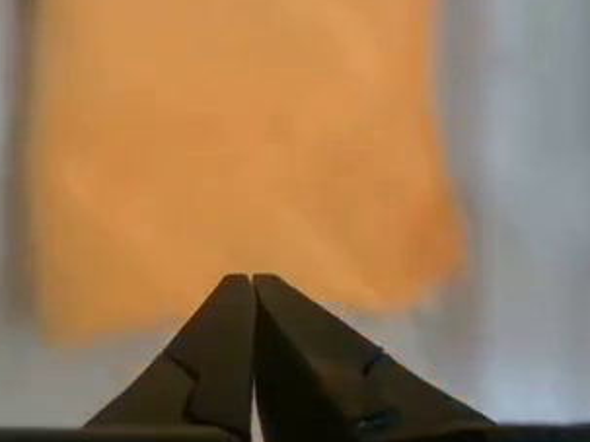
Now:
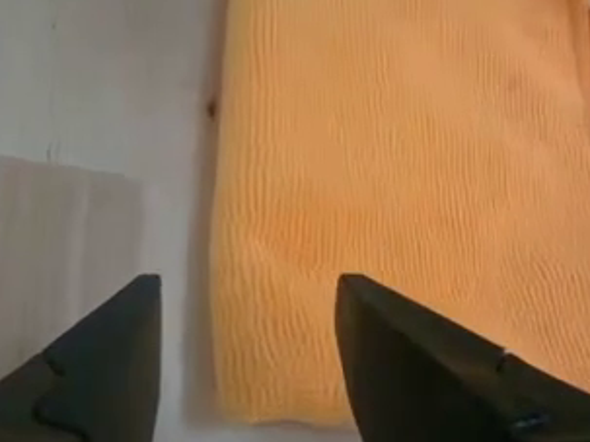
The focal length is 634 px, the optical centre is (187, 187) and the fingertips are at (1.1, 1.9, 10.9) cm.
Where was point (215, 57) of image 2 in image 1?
out of view
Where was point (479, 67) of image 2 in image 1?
out of view
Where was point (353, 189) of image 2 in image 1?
[182, 96]
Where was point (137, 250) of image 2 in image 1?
out of view
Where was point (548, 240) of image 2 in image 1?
[356, 128]
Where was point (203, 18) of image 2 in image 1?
out of view
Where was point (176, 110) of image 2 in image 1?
out of view
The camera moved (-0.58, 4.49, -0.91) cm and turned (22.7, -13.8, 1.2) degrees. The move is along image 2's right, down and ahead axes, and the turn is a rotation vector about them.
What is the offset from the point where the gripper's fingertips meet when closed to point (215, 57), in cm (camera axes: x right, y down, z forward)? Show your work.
Same point in image 1: out of view, so can't triangulate
Depth ≈ 18.7 cm
Right of the camera = (x - centre x) × depth / focal length = (215 - 187) × 18.7 / 634 = 0.8 cm
Down from the camera = (y - centre y) × depth / focal length = (57 - 187) × 18.7 / 634 = -3.8 cm
Offset = (right, down, depth) - fingertips = (0.8, -3.8, 18.7) - (1.1, 1.9, 10.9) = (-0.3, -5.7, 7.8) cm
Between the fingers? no
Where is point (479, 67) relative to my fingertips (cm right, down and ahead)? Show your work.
Same point in image 1: out of view, so can't triangulate
Depth ≈ 22.5 cm
Right of the camera = (x - centre x) × depth / focal length = (479 - 187) × 22.5 / 634 = 10.4 cm
Down from the camera = (y - centre y) × depth / focal length = (67 - 187) × 22.5 / 634 = -4.3 cm
Offset = (right, down, depth) - fingertips = (10.4, -4.3, 22.5) - (1.1, 1.9, 10.9) = (9.3, -6.2, 11.6) cm
Between the fingers? no
